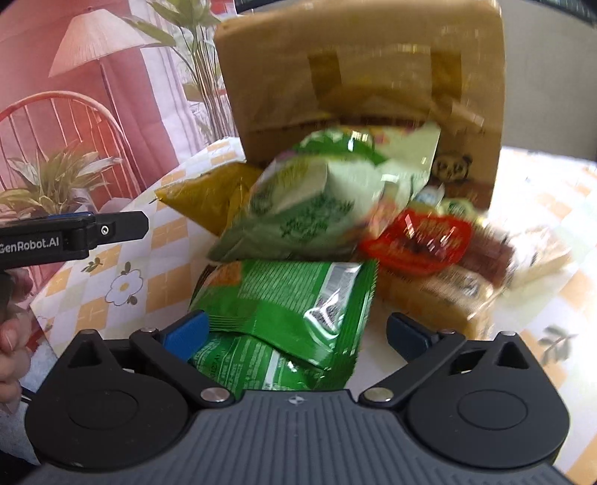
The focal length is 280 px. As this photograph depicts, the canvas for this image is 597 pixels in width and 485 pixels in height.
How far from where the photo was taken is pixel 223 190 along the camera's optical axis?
25.7 centimetres

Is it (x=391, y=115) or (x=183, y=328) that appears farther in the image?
(x=391, y=115)

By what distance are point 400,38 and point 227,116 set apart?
0.65 m

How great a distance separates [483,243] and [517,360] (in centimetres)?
14.0

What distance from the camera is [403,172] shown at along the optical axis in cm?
18.2

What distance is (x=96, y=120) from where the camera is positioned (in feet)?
1.30

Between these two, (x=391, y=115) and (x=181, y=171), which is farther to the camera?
(x=181, y=171)

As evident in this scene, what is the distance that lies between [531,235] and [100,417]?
0.30 m

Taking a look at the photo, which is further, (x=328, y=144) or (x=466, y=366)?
(x=328, y=144)

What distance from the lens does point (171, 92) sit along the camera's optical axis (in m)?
0.54

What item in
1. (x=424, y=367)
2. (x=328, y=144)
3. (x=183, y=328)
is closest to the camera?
(x=424, y=367)

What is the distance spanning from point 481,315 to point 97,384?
18.7 cm

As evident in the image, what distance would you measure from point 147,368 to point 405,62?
269mm

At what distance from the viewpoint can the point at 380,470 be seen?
0.03 metres

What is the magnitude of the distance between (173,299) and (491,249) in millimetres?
283

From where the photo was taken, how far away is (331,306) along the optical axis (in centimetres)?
12.7

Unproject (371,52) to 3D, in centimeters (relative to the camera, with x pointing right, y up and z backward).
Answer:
(6.5, 17.1, -19.4)

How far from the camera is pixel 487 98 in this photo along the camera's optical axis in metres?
0.18

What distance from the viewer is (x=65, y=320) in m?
0.25

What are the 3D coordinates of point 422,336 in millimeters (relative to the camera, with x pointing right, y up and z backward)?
(45, -32, -91)

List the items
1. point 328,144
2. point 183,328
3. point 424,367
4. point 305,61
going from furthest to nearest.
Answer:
point 305,61 > point 328,144 > point 183,328 > point 424,367

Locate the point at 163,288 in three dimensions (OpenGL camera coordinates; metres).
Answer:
(-0.140, -0.043, -0.264)

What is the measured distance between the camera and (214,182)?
10.20 inches
